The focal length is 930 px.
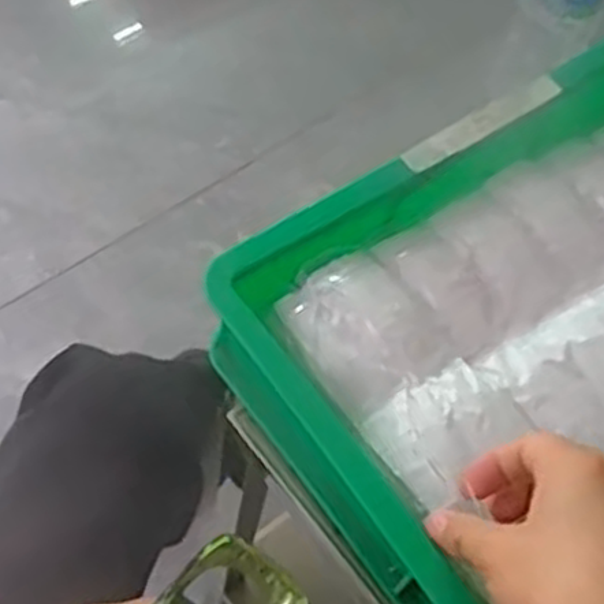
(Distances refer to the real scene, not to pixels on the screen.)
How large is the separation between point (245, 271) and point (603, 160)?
232mm

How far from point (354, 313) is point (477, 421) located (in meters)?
0.079

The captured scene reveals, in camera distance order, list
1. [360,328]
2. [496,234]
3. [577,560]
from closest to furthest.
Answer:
[577,560]
[360,328]
[496,234]

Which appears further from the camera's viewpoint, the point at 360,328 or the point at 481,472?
the point at 360,328

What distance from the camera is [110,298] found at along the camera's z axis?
3.580ft

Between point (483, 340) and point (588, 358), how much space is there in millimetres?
52

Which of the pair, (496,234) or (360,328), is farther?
(496,234)

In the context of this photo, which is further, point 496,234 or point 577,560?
point 496,234

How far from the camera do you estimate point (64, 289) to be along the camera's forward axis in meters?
1.086

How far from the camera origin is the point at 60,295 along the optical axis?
1082 mm

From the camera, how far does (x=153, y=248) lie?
1.121m

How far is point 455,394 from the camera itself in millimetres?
444

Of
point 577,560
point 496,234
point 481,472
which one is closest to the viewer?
point 577,560

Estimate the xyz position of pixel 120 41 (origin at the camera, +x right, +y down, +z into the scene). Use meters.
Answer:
(-0.255, -0.367, 1.287)

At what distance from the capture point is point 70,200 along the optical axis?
3.730ft

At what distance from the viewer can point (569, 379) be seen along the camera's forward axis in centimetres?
47.1

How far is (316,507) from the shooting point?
19.15 inches

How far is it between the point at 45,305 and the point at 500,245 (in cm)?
70.1

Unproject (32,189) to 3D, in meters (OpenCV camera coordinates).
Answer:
(-0.339, -0.142, 1.142)

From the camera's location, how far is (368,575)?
1.545 ft

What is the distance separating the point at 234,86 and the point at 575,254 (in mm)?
824

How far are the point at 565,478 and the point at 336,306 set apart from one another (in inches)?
6.00

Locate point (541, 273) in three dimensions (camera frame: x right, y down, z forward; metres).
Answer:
(0.127, -0.015, 0.505)
